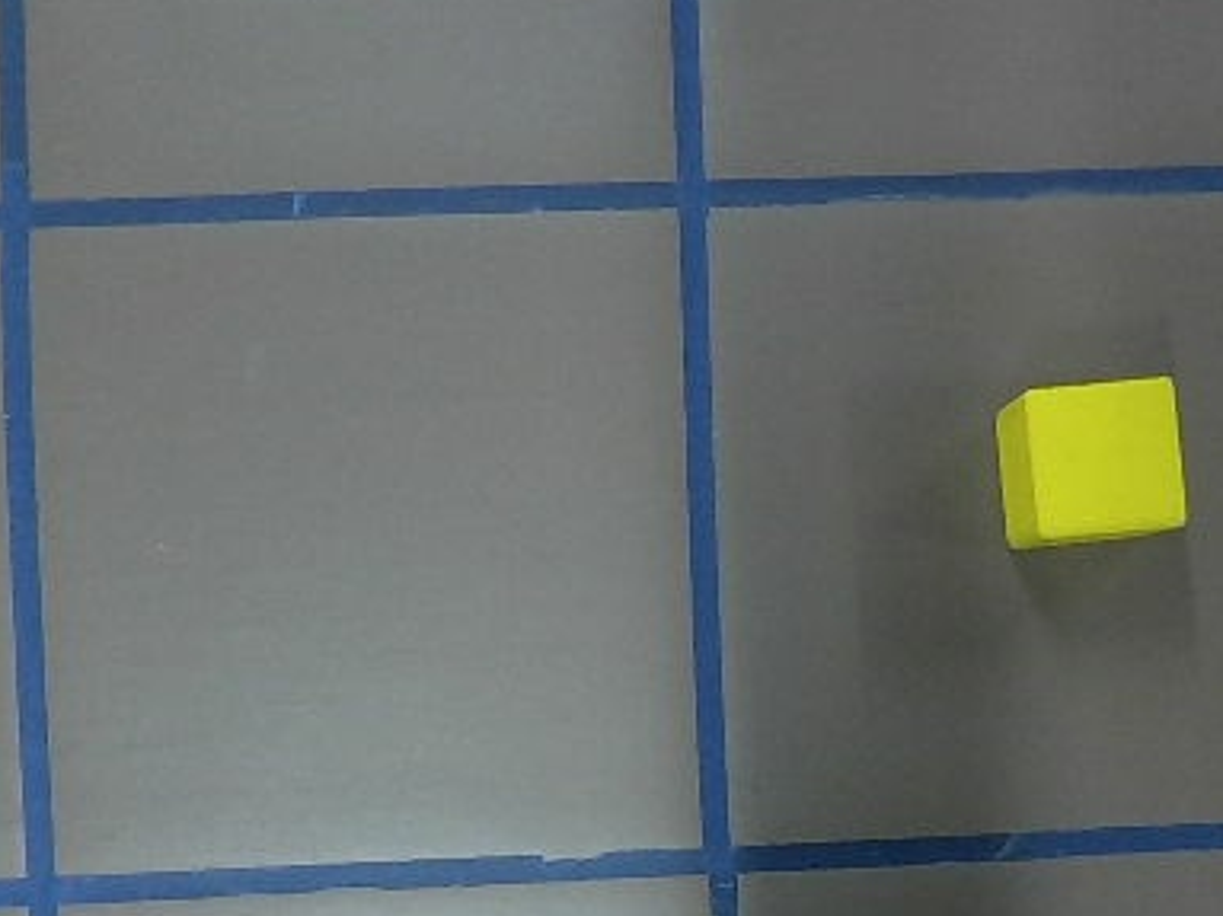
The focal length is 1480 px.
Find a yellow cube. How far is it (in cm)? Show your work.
Position in the image: (1087, 451)
Opposite edges: (1000, 470), (1178, 453)
Size in the image = sqrt((1178 - 1000)**2 + (470 - 453)**2) = 179 px
Real size ~ 5.9 cm
Distance = focal length * real size / size in the image = 1480 * 5.9 / 179 = 48.8 cm
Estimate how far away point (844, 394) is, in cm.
53.1
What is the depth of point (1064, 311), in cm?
53.4
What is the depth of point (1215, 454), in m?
0.536
